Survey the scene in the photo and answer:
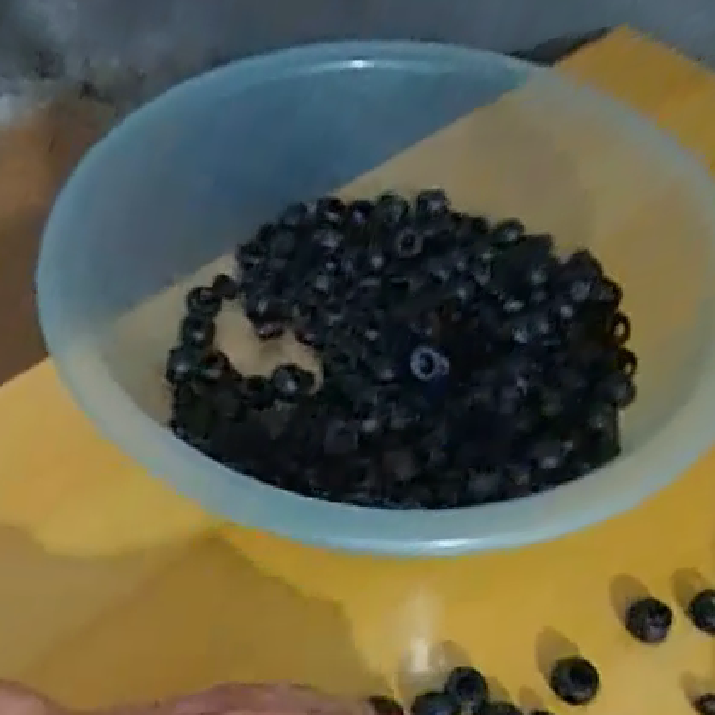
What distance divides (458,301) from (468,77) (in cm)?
13.6

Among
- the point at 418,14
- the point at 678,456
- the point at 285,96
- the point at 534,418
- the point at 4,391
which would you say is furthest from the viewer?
the point at 418,14

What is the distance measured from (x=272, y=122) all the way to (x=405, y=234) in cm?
9.2

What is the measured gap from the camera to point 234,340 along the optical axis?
18.13 inches

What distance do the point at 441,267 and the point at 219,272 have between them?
0.374 feet

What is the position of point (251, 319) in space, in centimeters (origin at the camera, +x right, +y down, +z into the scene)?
(-5.2, -1.8, 46.7)

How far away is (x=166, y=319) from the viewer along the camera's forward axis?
1.518 feet

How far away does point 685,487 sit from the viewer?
0.41 metres

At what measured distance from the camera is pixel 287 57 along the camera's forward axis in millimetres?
475

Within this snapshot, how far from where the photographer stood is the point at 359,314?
1.519 feet

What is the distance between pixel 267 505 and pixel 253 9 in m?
0.26

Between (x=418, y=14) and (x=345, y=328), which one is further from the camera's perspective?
(x=418, y=14)

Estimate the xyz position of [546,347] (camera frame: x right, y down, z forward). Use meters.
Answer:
(0.085, -0.004, 0.426)

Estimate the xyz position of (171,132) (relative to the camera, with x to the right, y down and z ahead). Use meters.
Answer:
(-0.095, -0.114, 0.485)

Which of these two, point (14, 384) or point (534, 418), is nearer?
point (534, 418)

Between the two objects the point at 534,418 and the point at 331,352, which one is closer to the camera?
the point at 534,418

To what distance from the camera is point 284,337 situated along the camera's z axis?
0.46 meters

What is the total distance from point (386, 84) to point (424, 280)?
0.10m

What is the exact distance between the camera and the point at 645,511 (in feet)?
1.32

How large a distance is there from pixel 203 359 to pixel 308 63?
0.16m

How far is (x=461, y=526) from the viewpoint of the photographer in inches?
12.12

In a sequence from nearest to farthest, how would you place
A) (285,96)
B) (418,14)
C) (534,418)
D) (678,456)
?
(678,456) < (534,418) < (285,96) < (418,14)

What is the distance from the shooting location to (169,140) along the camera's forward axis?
49.0 centimetres
